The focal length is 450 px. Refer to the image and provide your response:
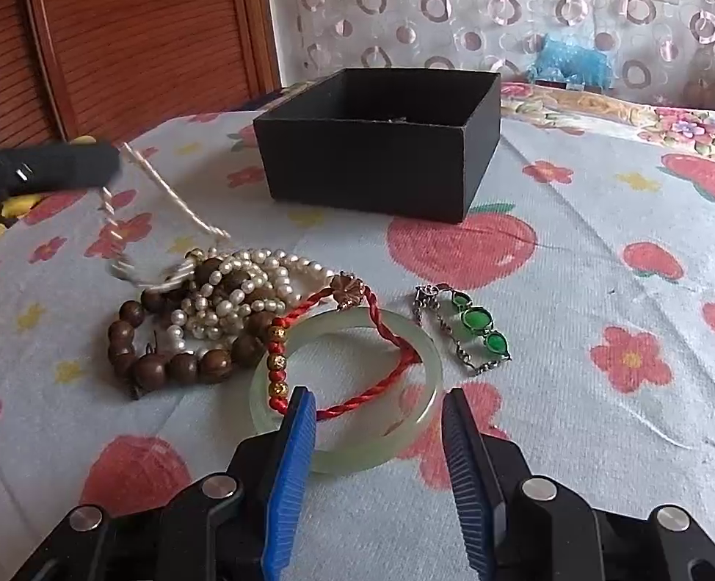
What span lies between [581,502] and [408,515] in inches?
2.73

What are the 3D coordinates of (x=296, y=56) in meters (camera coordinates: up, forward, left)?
(1.265, 2.207, 0.343)

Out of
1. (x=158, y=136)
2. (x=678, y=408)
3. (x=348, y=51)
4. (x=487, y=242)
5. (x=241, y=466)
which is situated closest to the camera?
(x=241, y=466)

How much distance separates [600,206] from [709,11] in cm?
202.2

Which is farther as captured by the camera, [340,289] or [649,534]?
[340,289]

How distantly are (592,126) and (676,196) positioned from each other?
0.984 meters

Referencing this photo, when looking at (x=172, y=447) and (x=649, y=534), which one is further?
(x=172, y=447)

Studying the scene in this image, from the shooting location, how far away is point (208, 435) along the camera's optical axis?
15.7 cm

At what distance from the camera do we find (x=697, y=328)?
0.532 feet

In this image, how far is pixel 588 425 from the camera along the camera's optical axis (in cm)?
14.0

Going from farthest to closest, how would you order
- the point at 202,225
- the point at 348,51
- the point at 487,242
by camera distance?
the point at 348,51 → the point at 202,225 → the point at 487,242

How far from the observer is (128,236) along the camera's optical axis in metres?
0.286

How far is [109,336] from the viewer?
0.192m

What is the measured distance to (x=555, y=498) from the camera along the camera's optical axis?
2.78 inches

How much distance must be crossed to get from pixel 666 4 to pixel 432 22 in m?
1.105

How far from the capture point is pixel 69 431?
0.162 m

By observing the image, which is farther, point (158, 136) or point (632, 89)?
point (632, 89)

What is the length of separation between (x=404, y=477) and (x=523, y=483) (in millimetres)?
68

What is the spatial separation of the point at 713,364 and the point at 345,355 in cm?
15.9

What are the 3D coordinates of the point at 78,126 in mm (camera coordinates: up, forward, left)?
(361, 821, 626)

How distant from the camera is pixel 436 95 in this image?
0.314 meters

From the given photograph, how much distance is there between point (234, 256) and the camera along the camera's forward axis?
0.221 meters

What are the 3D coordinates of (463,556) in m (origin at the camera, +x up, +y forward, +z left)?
(-0.078, 0.113, -0.030)
